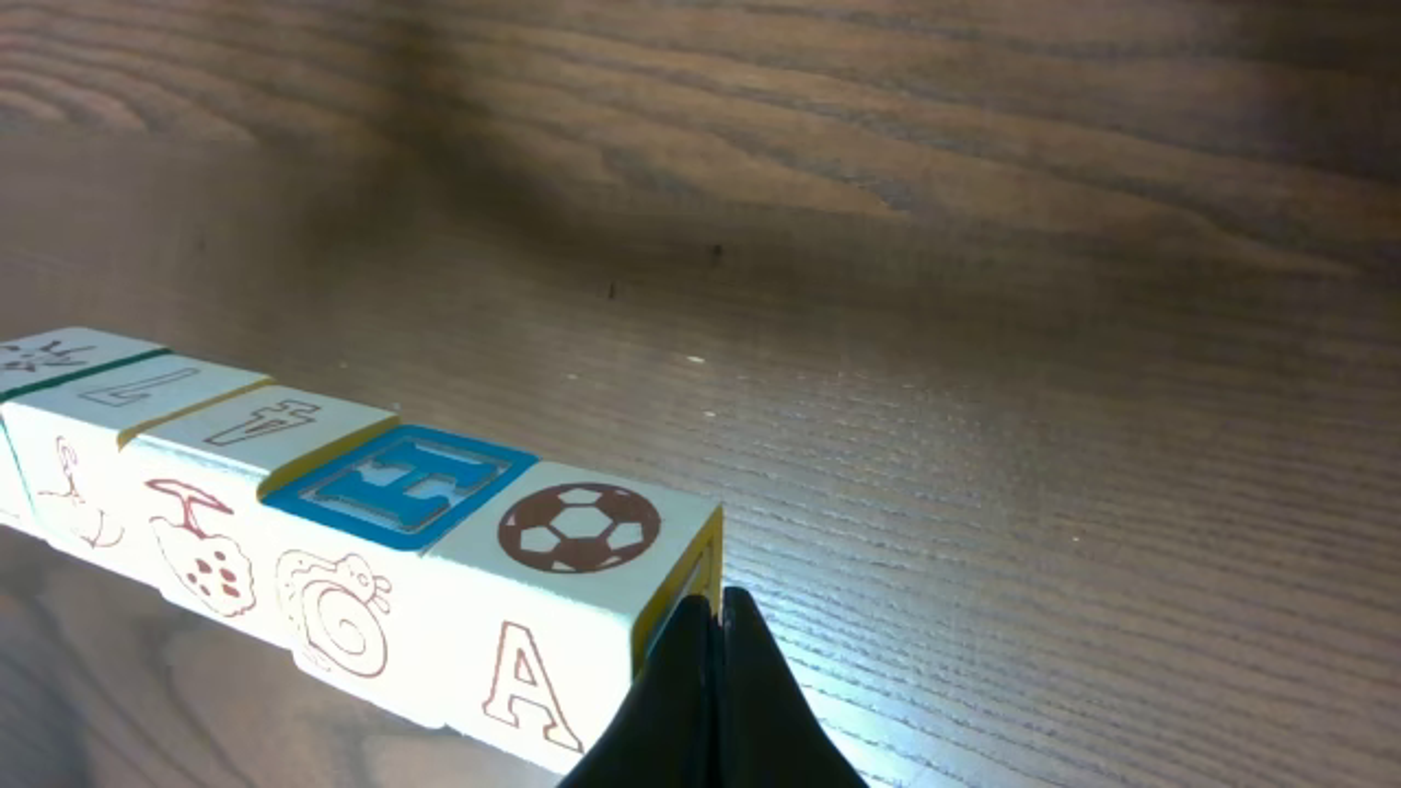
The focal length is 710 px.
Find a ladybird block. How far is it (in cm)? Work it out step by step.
Pixel: (75, 419)
Edge pixels: (50, 541), (156, 357)
Apparent span = √((156 − 50)² + (541 − 357)²) = 212 px
Physical span ≈ 4.1 cm
Depth = focal length × physical span ÷ apparent span = 710 × 4.1 ÷ 212 = 13.7 cm
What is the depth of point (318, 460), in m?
0.12
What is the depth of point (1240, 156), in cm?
17.8
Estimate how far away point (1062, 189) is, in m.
0.19
